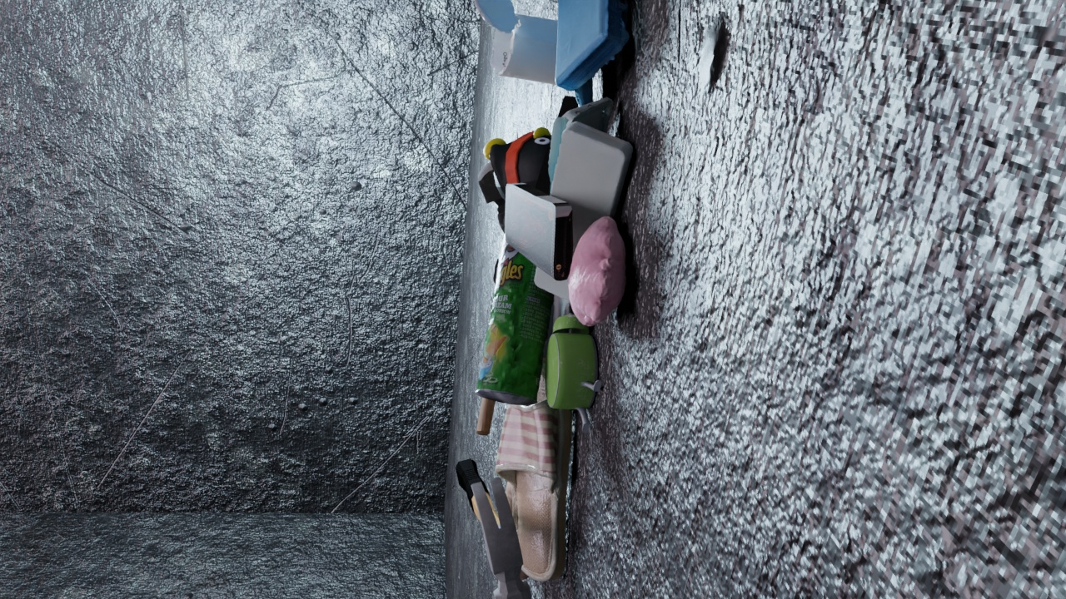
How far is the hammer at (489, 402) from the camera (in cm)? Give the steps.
Opposite edges: (501, 260), (479, 434)
Real span parallel to the image plane ≈ 28.1 cm
Span in the image = √((501 - 479)² + (434 - 260)²) = 175 px
Focal length ≈ 760 px
Distance = focal length × real span / span in the image = 760 × 28.1 / 175 = 122.0 cm
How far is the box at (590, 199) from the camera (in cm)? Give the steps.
Opposite edges: (598, 100), (566, 299)
Real span parallel to the image plane ≈ 20.6 cm
Span in the image = √((598 - 566)² + (299 - 100)²) = 202 px
Distance = focal length × real span / span in the image = 760 × 20.6 / 202 = 77.5 cm
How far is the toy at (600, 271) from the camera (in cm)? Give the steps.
Opposite edges: (597, 219), (597, 323)
Real span parallel to the image plane ≈ 9.4 cm
Span in the image = 323 - 219 = 104 px
Distance = focal length × real span / span in the image = 760 × 9.4 / 104 = 68.7 cm
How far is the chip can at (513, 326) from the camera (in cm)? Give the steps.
Opposite edges: (526, 258), (501, 402)
Real span parallel to the image plane ≈ 16.7 cm
Span in the image = √((526 - 501)² + (402 - 258)²) = 146 px
Distance = focal length × real span / span in the image = 760 × 16.7 / 146 = 86.9 cm
